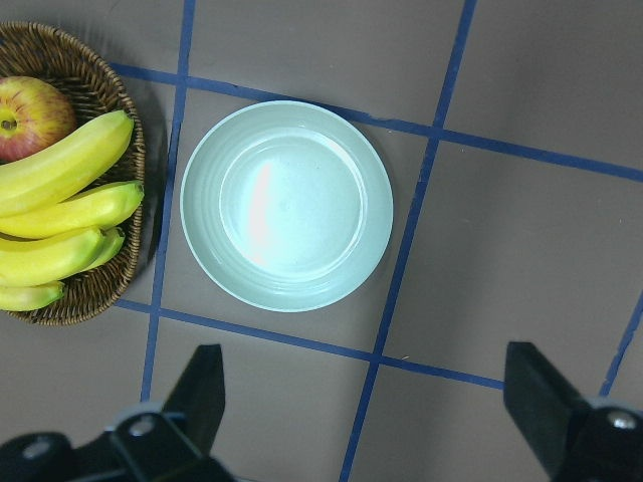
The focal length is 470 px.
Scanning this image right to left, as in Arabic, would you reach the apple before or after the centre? after
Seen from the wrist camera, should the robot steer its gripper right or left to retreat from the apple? right
